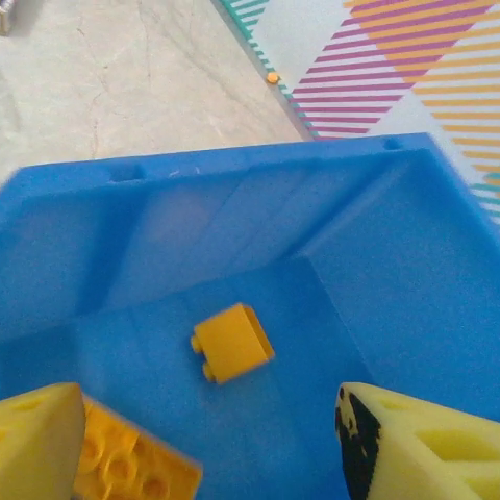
> Choose right or left: where is the yellow lego at pixel x=232, y=342 relative to the orange lego at pixel x=131, y=458 in the photo?
A. right
B. left
A. right
> Toward the yellow lego at pixel x=232, y=342, does the orange lego at pixel x=131, y=458 need to move up or down in the image?
A. up
B. down
A. up
> Would moving the gripper ahead by 20 mm leave its fingertips short of the orange lego at pixel x=131, y=458?
A. Yes
B. No
A. Yes
